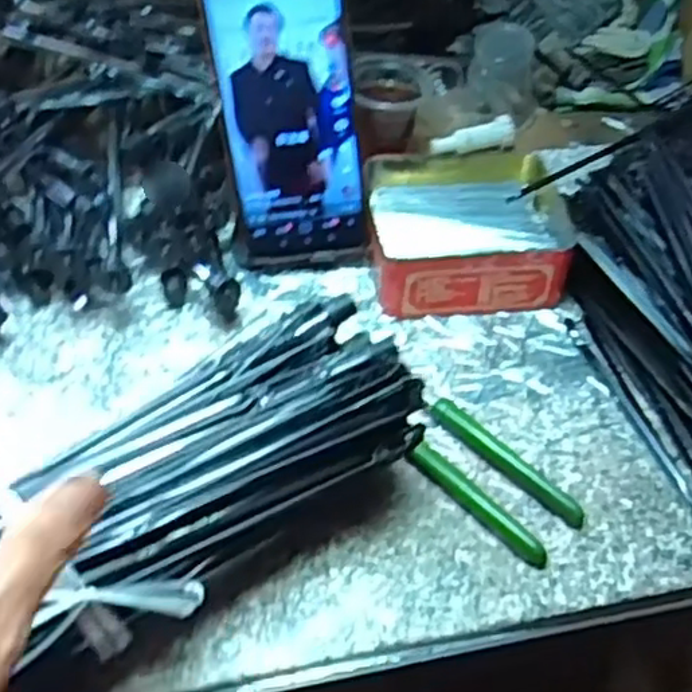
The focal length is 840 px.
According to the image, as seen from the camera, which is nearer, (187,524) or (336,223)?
(187,524)

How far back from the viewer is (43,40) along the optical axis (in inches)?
23.40

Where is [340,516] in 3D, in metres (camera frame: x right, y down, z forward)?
(-0.003, 0.089, 0.434)

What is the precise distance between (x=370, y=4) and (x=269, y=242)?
1.191ft

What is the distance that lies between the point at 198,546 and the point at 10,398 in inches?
7.32

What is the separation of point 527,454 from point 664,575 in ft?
0.309

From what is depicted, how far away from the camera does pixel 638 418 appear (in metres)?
0.473

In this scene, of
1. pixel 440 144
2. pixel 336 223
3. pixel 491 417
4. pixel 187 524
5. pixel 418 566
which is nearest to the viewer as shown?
pixel 187 524

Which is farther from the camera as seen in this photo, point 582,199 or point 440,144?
point 440,144

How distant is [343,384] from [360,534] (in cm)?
9.2

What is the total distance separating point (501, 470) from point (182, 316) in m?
0.216

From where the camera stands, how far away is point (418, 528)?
0.425 metres

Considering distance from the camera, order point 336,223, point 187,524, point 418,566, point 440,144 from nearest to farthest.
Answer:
point 187,524 → point 418,566 → point 336,223 → point 440,144

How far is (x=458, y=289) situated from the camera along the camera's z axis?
19.94 inches

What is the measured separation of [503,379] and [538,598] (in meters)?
0.136

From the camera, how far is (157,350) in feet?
1.642

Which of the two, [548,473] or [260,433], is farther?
[548,473]

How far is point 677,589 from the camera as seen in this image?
1.331 feet

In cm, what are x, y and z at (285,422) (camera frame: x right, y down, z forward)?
(-2.6, 3.3, 36.3)

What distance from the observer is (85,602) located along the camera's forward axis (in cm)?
32.1

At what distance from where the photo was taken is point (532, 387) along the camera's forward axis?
1.593ft

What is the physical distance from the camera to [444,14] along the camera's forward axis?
768mm

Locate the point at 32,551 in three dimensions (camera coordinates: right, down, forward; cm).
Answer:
(-9.2, 6.1, 25.1)
